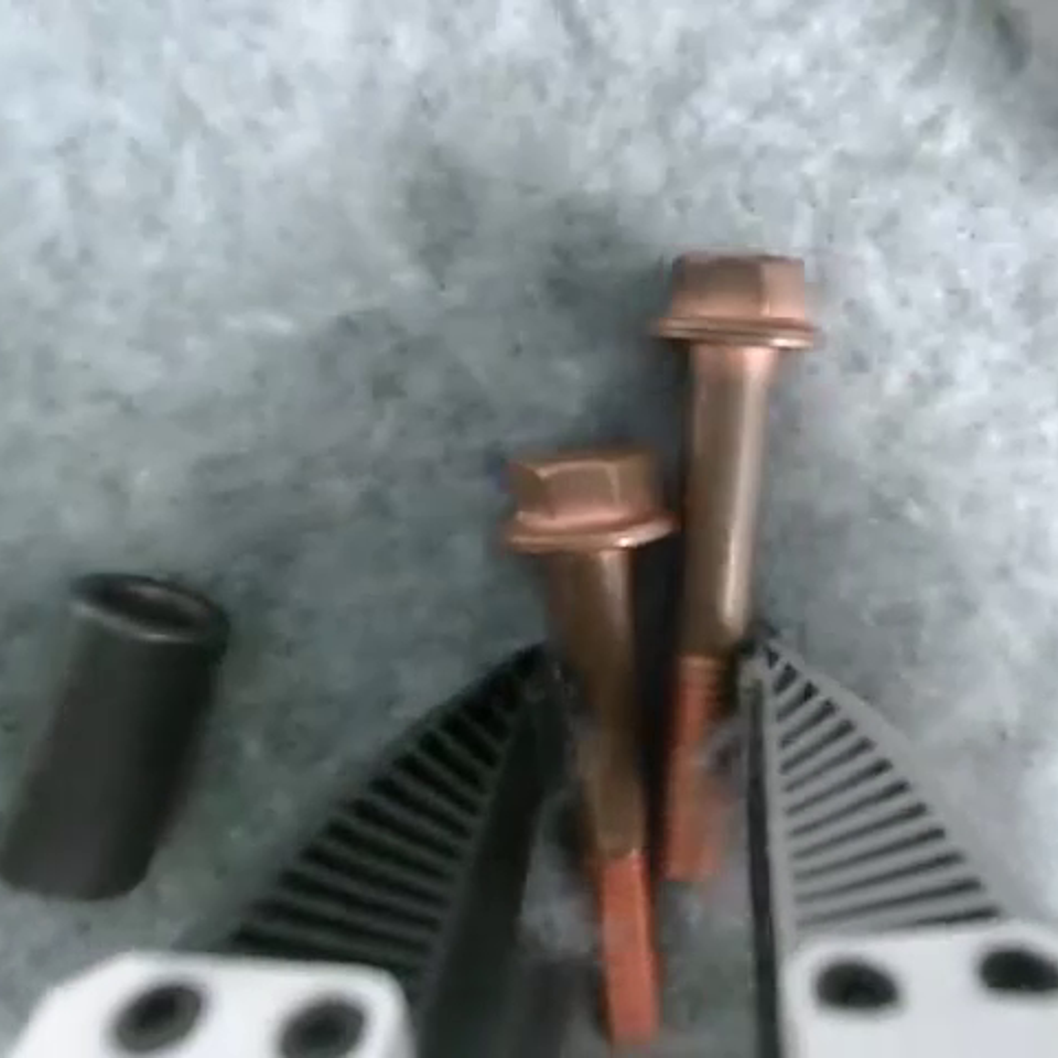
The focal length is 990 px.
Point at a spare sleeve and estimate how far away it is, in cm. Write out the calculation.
Pixel: (111, 730)
Endpoints: (61, 897), (164, 581)
Size in the image = √((164 − 61)² + (897 − 581)²) = 332 px
True size ≈ 3.7 cm
Distance = focal length × true size ÷ size in the image = 990 × 3.7 ÷ 332 = 11.0 cm
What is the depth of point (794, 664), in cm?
10.8
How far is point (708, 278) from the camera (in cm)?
10.0
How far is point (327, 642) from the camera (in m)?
0.115
